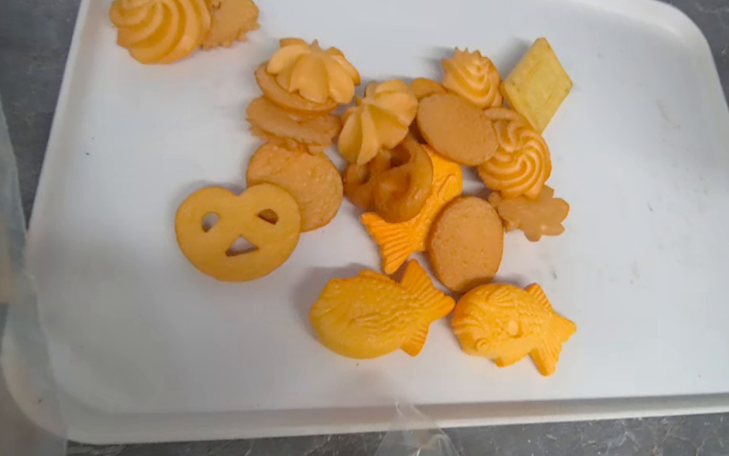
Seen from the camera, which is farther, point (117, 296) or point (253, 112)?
point (253, 112)

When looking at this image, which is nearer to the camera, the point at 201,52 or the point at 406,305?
the point at 406,305

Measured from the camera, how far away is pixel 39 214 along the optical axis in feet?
0.698

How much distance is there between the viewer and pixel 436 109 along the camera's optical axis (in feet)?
0.820

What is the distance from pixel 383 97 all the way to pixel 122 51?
0.118 metres

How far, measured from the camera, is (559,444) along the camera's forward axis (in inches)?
8.97

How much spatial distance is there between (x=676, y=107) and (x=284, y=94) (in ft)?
0.880

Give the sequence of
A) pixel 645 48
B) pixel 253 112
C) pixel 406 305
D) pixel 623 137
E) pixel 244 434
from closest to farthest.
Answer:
pixel 244 434, pixel 406 305, pixel 253 112, pixel 623 137, pixel 645 48

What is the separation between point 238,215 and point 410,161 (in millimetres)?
75

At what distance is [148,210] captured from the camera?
229 millimetres

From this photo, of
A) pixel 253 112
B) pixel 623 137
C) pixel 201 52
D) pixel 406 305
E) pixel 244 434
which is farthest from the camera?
pixel 623 137

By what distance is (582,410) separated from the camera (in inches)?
9.27

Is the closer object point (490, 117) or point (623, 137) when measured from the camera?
point (490, 117)

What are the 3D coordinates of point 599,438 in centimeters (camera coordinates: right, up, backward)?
(11.4, -9.5, -23.3)

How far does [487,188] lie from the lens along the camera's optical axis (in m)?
0.270

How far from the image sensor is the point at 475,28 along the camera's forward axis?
314 mm

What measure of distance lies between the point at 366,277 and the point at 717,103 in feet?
0.946

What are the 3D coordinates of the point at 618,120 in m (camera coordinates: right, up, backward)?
(0.165, 0.065, -0.315)

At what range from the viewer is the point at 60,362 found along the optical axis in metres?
0.199

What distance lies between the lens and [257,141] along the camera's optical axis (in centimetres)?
25.3

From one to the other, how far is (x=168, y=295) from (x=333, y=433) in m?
0.082

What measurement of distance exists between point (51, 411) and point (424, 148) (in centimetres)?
16.8

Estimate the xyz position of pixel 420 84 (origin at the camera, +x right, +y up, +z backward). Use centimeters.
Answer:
(3.1, 6.8, -26.4)
